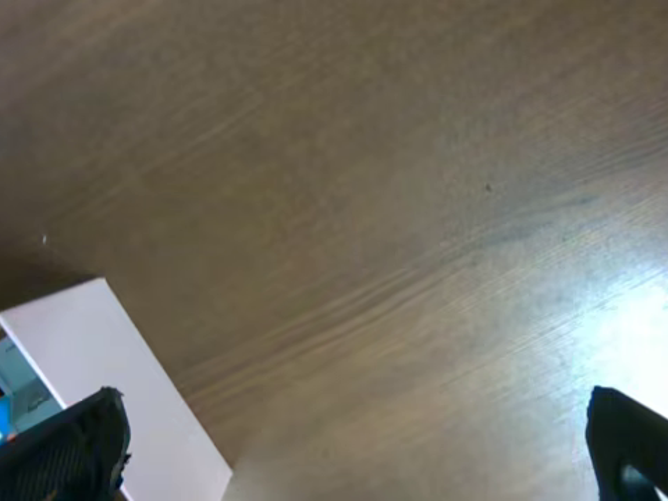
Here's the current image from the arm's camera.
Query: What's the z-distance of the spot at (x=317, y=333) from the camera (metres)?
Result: 0.345 metres
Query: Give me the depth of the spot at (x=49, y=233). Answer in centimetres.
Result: 34.4 centimetres
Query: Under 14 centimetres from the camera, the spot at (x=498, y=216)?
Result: no
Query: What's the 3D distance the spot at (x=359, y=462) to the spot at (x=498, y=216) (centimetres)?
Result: 22.0 centimetres
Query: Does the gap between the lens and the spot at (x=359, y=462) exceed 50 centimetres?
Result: no
